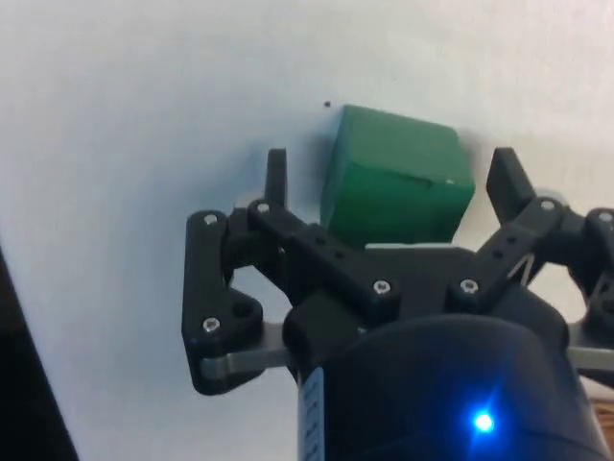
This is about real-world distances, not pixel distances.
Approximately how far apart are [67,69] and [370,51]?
0.128 meters

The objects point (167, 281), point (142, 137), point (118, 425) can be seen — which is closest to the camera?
point (142, 137)

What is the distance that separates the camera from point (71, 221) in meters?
0.296

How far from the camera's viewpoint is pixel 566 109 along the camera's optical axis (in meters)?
0.249

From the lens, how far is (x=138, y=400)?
0.374 meters

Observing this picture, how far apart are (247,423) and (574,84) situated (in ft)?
0.905

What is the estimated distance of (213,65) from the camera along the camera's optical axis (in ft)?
0.805

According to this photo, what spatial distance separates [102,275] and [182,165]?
85mm

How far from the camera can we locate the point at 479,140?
259 mm

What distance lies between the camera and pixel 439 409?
0.105m

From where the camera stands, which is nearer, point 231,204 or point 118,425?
point 231,204

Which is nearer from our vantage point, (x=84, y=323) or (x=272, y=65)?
(x=272, y=65)

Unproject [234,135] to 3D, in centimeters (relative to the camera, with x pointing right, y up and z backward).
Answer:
(-3.4, 4.7, -26.3)

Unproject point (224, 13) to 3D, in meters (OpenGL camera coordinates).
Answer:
(-0.033, 0.090, -0.233)

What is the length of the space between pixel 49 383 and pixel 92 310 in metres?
0.076

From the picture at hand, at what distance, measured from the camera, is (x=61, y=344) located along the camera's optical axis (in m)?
0.347

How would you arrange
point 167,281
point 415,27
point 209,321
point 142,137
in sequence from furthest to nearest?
point 167,281 > point 142,137 > point 415,27 > point 209,321

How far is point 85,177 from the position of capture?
0.280 metres

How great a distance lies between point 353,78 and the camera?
0.806 ft

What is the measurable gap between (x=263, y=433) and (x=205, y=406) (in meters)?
0.044

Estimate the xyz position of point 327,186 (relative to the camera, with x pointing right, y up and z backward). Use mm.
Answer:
(8, 24, -256)

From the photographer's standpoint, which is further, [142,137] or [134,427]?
[134,427]

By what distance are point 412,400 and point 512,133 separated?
0.596 ft
